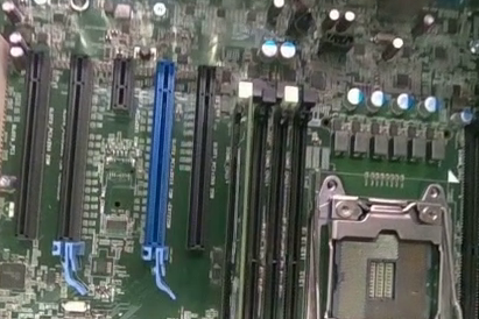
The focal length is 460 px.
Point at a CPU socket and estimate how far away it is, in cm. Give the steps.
Pixel: (382, 305)
Edge pixels: (306, 277), (453, 281)
Size in the image = √((453 − 306)² + (281 − 277)²) = 147 px
Actual size ≈ 7.8 cm
Distance from the camera = focal length × actual size ÷ size in the image = 460 × 7.8 ÷ 147 = 24.4 cm
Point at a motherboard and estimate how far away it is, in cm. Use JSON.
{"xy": [270, 179], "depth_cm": 23.1}
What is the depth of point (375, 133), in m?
0.239
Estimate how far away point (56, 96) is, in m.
0.224
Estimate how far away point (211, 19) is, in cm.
23.4
